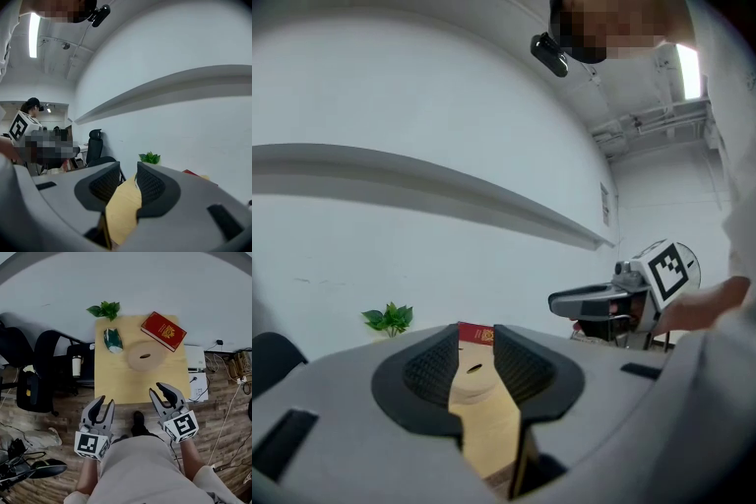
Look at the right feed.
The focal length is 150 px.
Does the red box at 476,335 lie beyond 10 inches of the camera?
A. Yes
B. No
A. Yes

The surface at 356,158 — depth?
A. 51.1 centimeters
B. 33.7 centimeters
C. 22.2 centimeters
B. 33.7 centimeters

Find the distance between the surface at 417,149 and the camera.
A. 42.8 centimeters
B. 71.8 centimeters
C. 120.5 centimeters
A. 42.8 centimeters

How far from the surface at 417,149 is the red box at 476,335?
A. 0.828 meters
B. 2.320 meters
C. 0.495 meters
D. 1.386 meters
A. 0.828 meters

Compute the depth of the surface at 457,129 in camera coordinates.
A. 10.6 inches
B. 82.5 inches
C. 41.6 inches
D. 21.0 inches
D. 21.0 inches

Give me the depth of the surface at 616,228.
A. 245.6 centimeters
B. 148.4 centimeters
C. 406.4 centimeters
A. 245.6 centimeters

